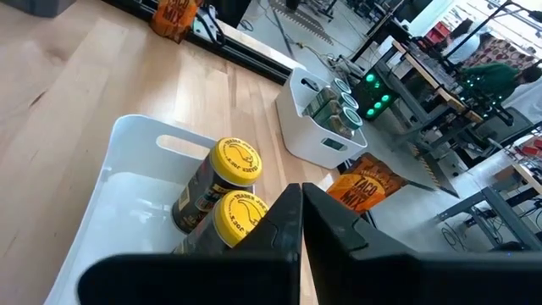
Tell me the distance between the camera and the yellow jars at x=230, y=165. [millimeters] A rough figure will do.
235

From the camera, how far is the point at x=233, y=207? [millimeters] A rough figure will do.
205

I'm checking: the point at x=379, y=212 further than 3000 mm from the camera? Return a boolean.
false

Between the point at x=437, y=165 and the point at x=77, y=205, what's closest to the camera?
point at x=77, y=205

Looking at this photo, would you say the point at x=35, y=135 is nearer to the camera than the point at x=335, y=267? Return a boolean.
false

